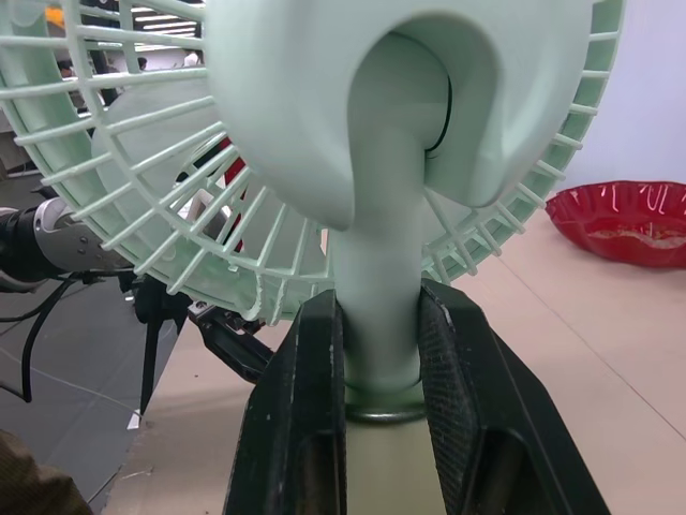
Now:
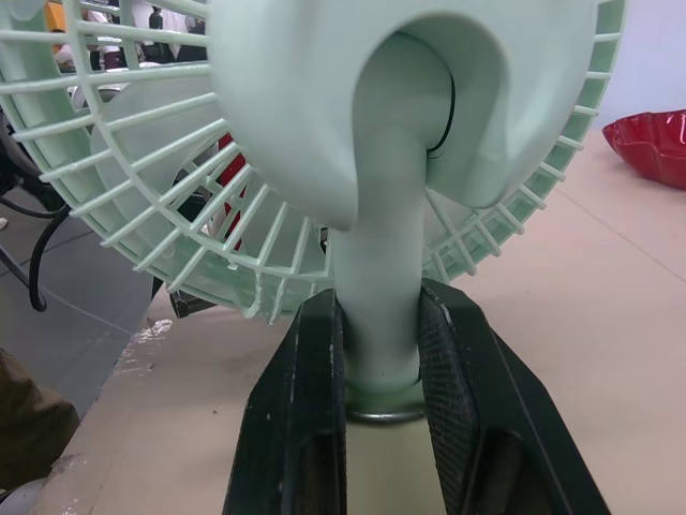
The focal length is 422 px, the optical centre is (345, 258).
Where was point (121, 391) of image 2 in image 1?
[124, 498]
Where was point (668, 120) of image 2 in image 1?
[602, 192]
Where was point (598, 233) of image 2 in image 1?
[536, 311]
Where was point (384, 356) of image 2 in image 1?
moved
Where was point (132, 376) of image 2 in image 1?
[132, 482]
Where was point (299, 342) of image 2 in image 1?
on the gripper
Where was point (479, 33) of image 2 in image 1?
on the gripper
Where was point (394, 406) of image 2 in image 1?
on the gripper
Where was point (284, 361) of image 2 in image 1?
on the gripper
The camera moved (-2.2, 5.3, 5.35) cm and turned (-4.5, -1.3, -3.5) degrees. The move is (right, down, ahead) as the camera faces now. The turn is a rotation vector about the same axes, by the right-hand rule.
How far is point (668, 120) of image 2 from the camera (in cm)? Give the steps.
In image 1: (602, 192)
Lens distortion: small
Without the rotation = (602, 192) rotated by (4.5, 1.3, 3.5) degrees = (624, 173)
Disparity in y = 173 - 120 = 53 px
Pixels from centre = 173 - 258 = -85 px
Depth = (focal length · move down - pixels from centre · move ahead) / disparity = (422 · 5.3 - (-85) · 5.35) / 53 = (2236.6 - (-454.75)) / 53 = 2691.35 / 53 = 50.8 cm
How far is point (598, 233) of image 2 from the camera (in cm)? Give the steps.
In image 1: (536, 311)
Lens distortion: small
Without the rotation = (536, 311) rotated by (4.5, 1.3, 3.5) degrees = (543, 290)
Disparity in y = 290 - 233 = 57 px
Pixels from centre = 290 - 258 = 32 px
Depth = (focal length · move down - pixels from centre · move ahead) / disparity = (422 · 5.3 - 32 · 5.35) / 57 = (2236.6 - 171.2) / 57 = 2065.4 / 57 = 36.2 cm
